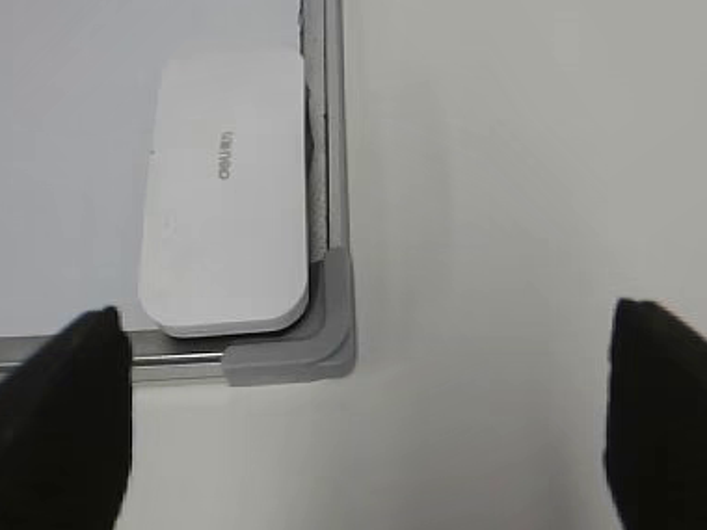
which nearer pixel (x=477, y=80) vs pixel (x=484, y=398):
pixel (x=484, y=398)
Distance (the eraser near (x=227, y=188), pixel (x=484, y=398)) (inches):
4.9
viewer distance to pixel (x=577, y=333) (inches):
13.7
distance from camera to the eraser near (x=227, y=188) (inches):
13.9
